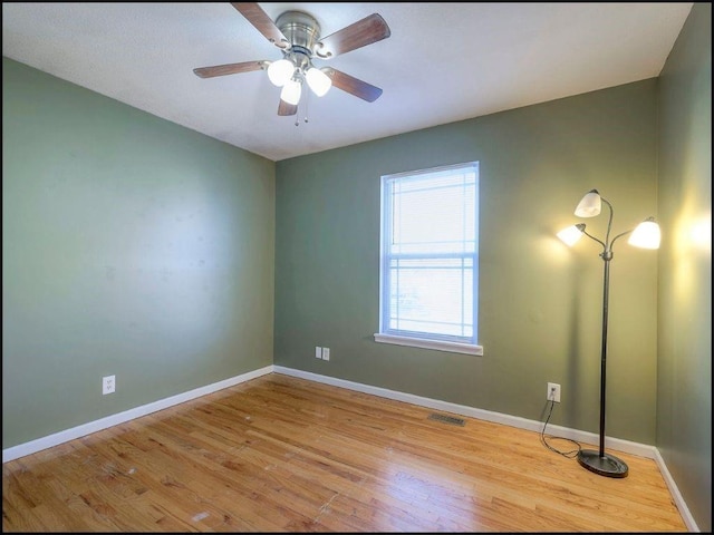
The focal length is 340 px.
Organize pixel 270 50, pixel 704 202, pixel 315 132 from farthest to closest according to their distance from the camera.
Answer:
pixel 315 132, pixel 270 50, pixel 704 202

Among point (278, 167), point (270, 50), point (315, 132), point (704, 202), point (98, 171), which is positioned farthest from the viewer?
point (278, 167)

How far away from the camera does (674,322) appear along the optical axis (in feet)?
5.97

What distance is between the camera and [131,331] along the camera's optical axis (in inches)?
103

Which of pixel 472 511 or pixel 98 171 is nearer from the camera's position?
pixel 472 511

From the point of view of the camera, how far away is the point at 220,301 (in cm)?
328

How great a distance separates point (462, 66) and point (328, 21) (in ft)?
2.73

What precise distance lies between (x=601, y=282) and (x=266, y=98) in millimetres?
2645

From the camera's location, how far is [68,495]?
68.1 inches

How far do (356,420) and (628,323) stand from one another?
1966 mm

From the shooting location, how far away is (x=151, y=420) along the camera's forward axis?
8.45 ft

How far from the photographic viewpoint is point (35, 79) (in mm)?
2115

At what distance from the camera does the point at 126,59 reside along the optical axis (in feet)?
6.64

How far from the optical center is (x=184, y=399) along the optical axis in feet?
9.68

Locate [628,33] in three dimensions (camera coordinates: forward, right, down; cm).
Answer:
(175, 138, -119)

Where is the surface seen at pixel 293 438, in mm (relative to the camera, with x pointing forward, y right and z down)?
(2340, -429, 1165)

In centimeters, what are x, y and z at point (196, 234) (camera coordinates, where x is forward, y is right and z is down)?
(306, -143, -29)

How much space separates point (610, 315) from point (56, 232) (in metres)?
3.63

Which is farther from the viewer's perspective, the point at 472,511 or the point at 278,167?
the point at 278,167

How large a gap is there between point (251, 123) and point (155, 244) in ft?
4.15

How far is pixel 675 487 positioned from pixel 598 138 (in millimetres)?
2042

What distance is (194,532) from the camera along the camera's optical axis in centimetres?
151

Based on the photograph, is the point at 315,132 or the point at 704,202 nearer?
the point at 704,202
